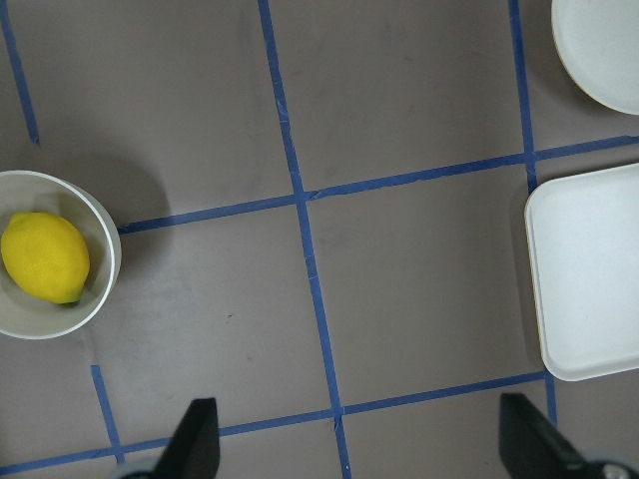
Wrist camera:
Lateral offset, tool tip to the bowl at x=103, y=260? Use a full sentence.
Answer: Seen from the wrist camera, the bowl at x=103, y=260 is offset from the fingertips by 23.4 centimetres to the left.
How far forward must the end effector still travel before its fingertips draw level with the bowl at x=103, y=260? Use a full sentence.
Answer: The forward offset of the bowl at x=103, y=260 from the gripper's fingertips along the gripper's axis is 31.1 centimetres.
